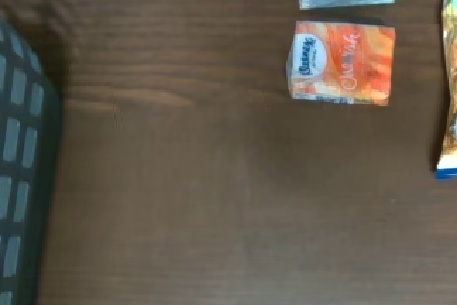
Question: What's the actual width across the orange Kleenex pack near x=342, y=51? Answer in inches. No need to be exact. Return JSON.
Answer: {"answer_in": 3}

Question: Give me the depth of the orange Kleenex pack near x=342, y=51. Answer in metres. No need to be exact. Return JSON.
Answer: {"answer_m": 0.33}

